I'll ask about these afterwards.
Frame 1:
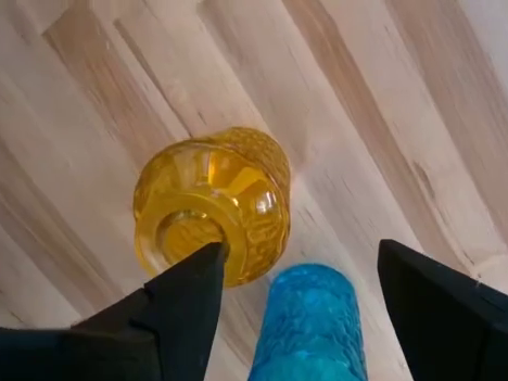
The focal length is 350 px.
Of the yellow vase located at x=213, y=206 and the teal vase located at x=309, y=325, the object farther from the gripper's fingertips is the teal vase.
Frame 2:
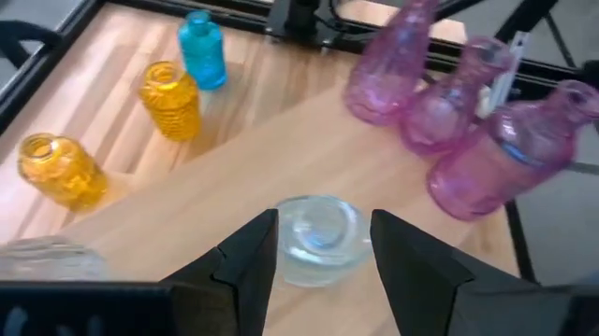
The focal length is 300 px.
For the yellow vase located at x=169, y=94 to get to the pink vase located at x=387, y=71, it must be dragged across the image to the right.
